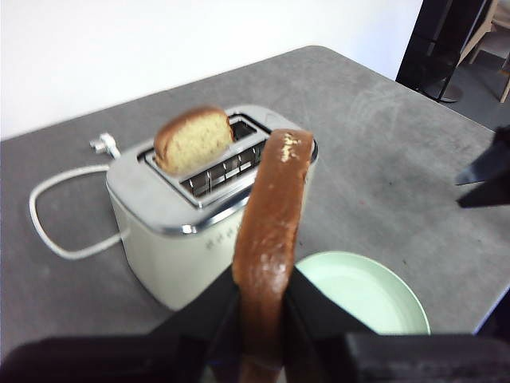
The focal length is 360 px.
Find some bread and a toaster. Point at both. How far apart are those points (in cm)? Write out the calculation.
Bread: at (195, 137), depth ~ 42.4 cm
Toaster: at (178, 223), depth ~ 35.6 cm
Offset across the image ~ 9.4 cm
Depth offset = 42.4 - 35.6 = 6.8 cm
Distance = sqrt(offset across the image**2 + depth offset**2) = sqrt(9.4**2 + 6.8**2) = 11.6 cm
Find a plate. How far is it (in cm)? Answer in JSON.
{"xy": [355, 281], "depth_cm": 53.1}
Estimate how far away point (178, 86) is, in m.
0.91
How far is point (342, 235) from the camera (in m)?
0.60
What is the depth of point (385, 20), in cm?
141.3
